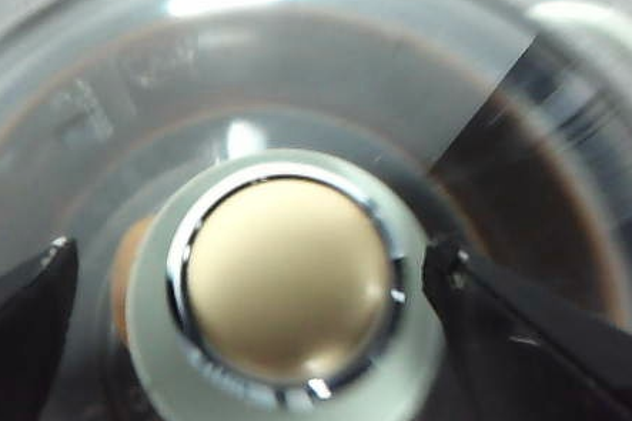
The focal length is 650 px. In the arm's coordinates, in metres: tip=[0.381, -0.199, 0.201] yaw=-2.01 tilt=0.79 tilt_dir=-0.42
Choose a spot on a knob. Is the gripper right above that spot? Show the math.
Knob: at (288, 286)
Where the gripper would land: (254, 258)
Offset right in the picture ≈ 0.007 m
Offset up in the picture ≈ -0.006 m
Picture right, in the arm's axes = (cos(yaw), sin(yaw)) = (cos(-2.01), sin(-2.01)) = (-0.425, -0.905)
Picture up, in the arm's axes = (-sin(yaw), cos(yaw)) = (0.905, -0.425)
Move = offset right × picture right + offset up × picture up = 0.007 × (-0.425, -0.905) + (-0.006) × (0.905, -0.425) = (-0.008, -0.004) m
New position = tip + move = (0.381, -0.199) + (-0.008, -0.004) = (0.373, -0.203) m
Distance to move = √((-0.008)² + (-0.004)²) = 0.009 m
Lined up (within 0.02 m)? 0.009 < 0.02, so yes
